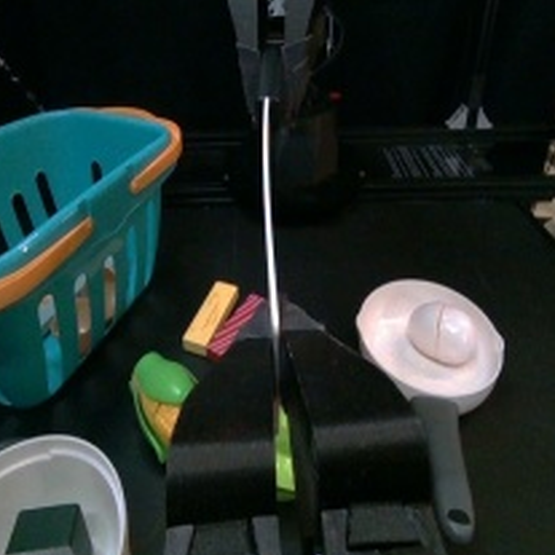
How far is the yellow block at pixel (207,317) to the spot at pixel (151,443)?
Options: 70 mm | 44 mm | 113 mm | 27 mm
113 mm

How far away from the viewer does the yellow block at pixel (207,317) sit?
Options: 253 mm | 394 mm
394 mm

What distance separates the spot at pixel (127,301) from the spot at pixel (483,218)?
Options: 432 mm | 714 mm
432 mm

I want the one farther from the camera, the spot at pixel (95,494) or the spot at pixel (151,443).
Options: the spot at pixel (95,494) | the spot at pixel (151,443)
the spot at pixel (151,443)

From where the camera stands, is the spot at pixel (483,218) or the spot at pixel (79,52) closer?
Options: the spot at pixel (79,52) | the spot at pixel (483,218)
the spot at pixel (483,218)

depth of the spot at pixel (376,175)
Options: 203 mm | 352 mm | 116 mm | 612 mm
612 mm

